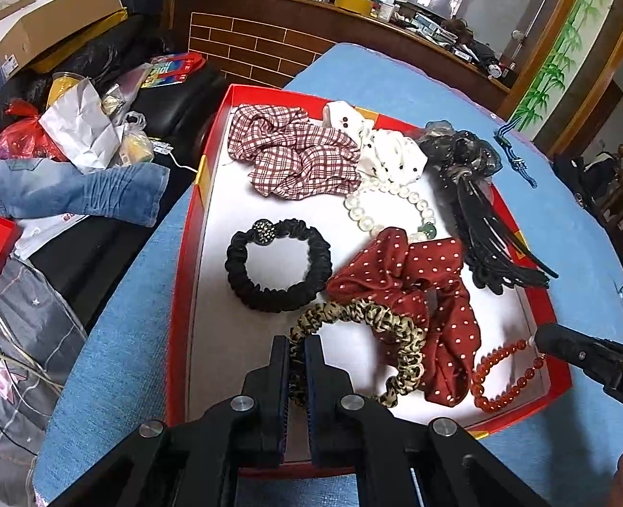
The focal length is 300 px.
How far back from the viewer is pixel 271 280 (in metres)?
0.150

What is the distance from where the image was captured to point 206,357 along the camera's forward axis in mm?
119

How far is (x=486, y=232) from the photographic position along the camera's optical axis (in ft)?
0.636

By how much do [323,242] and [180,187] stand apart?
74.8 cm

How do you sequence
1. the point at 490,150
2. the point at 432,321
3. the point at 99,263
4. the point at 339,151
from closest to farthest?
the point at 432,321 < the point at 339,151 < the point at 490,150 < the point at 99,263

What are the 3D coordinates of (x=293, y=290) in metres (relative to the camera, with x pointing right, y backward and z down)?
(-0.009, -0.144, 0.018)

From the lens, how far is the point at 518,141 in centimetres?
58.9

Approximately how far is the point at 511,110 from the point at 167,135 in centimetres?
107.6

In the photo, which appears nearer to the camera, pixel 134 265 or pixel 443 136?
pixel 134 265

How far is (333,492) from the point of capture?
0.101 metres

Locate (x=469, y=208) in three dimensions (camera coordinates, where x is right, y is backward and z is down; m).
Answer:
(0.120, -0.201, -0.035)

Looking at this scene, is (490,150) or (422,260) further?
(490,150)

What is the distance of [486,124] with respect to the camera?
53.5 centimetres

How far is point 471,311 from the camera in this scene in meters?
0.138

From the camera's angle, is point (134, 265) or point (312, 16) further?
point (312, 16)

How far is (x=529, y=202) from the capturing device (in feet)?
1.191

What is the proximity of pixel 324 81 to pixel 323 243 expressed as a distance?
0.316 metres

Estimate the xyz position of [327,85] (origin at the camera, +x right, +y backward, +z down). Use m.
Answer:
(0.024, -0.363, -0.233)

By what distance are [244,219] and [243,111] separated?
79 mm

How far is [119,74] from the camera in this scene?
59.9 centimetres

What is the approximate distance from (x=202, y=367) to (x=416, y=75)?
0.716 m

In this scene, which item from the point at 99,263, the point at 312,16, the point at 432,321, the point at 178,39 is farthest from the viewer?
the point at 178,39

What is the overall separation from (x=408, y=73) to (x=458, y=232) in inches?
21.09
